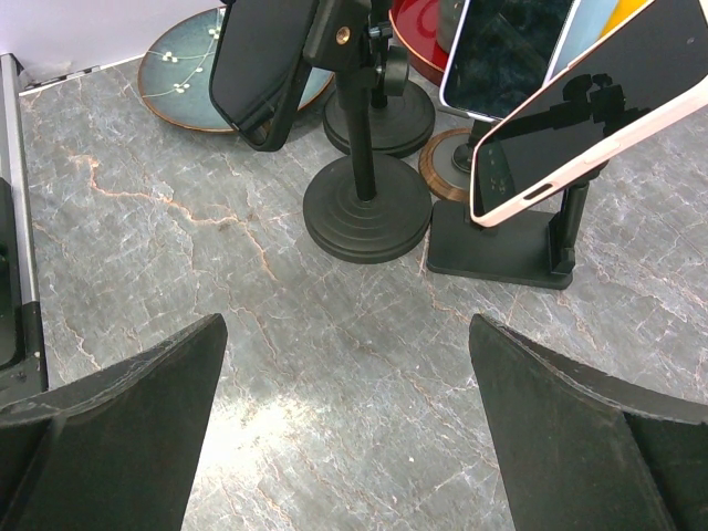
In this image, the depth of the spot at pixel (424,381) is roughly 31.0 cm.
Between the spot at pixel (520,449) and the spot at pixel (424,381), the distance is 20.7 cm.
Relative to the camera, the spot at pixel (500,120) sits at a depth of 33.0 cm.
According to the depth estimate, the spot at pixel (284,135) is 23.0 cm from the camera.
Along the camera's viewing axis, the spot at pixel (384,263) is 35.9 cm out.
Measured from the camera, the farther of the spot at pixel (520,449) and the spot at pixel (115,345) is the spot at pixel (115,345).
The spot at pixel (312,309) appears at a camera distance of 34.0 cm.
